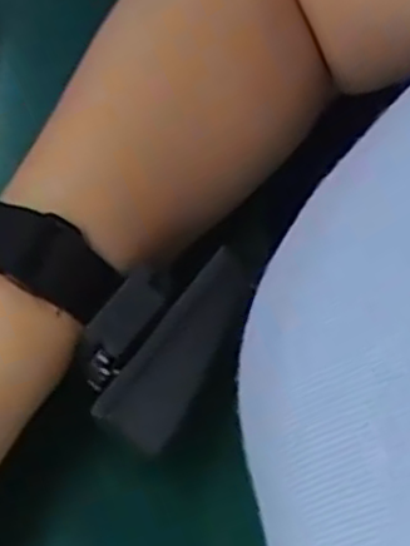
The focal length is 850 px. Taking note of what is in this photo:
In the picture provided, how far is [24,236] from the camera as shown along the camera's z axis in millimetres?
267

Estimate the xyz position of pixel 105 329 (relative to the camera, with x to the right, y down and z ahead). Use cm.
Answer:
(-3.1, 1.8, 26.2)

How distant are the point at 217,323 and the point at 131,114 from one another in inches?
3.50

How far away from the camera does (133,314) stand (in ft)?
0.872

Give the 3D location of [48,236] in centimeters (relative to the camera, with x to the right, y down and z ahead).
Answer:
(-5.0, -1.2, 26.9)

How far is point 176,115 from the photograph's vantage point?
0.323 meters

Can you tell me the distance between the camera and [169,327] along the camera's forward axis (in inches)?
10.58

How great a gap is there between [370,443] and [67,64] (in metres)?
0.339

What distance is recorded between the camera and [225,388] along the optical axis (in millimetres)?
282

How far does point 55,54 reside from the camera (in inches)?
18.16

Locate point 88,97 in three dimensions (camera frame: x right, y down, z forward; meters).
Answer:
(-0.043, -0.064, 0.316)

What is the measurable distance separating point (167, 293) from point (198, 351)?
21 millimetres

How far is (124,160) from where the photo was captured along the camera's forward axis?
29.3cm

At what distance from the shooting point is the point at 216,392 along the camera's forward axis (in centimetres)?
28.0

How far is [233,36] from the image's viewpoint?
32.2cm
